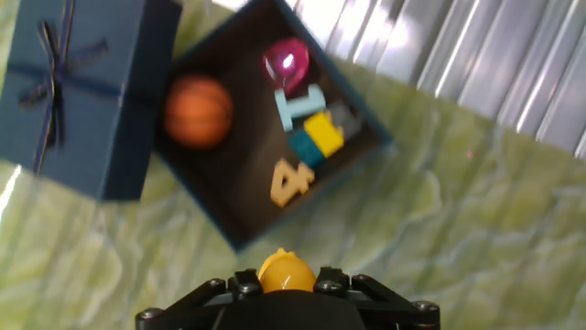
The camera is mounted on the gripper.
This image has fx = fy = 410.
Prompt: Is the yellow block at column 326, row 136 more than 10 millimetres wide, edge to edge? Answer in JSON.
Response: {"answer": true}

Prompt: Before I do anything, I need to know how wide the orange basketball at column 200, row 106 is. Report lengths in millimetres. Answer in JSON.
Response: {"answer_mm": 51}

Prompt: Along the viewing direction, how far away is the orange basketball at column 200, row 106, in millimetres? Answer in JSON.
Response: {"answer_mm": 316}

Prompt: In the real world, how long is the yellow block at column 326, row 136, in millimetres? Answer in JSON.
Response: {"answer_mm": 35}

